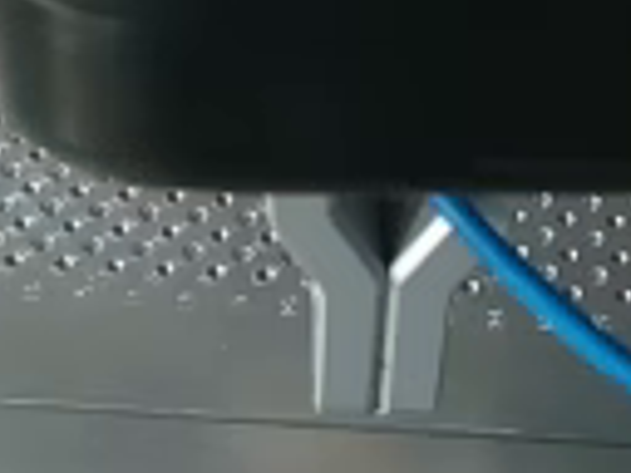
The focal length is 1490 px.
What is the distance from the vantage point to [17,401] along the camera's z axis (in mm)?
538

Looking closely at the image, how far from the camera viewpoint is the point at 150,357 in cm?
55.5

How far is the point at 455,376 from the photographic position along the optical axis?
0.556 meters

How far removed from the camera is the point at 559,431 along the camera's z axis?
1.775ft

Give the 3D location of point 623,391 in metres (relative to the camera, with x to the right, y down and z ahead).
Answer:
(0.114, 0.057, 0.554)

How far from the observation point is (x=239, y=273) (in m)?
0.585

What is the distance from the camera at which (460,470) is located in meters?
0.527

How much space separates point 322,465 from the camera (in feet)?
1.723

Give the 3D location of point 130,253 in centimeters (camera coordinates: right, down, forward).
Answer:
(-7.3, 0.7, 59.1)

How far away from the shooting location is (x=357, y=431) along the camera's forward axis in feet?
1.757

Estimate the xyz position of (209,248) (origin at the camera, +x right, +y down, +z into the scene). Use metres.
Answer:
(-0.042, 0.005, 0.594)

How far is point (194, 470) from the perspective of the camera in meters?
0.521
